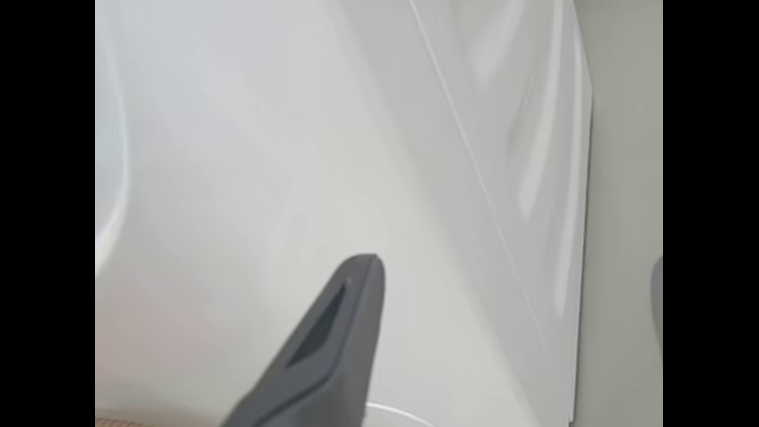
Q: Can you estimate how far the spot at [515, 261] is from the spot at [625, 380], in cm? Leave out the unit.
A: 17.9
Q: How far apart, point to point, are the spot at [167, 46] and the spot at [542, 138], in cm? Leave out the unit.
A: 27.2
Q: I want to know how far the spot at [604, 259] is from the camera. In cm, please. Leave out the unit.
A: 53.4
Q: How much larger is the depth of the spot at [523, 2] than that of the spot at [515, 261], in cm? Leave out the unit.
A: 7.0
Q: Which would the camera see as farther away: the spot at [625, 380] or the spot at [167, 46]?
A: spot at [625, 380]
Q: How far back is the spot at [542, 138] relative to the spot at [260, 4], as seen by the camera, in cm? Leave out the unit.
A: 23.1
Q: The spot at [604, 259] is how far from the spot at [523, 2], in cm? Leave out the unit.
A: 23.1
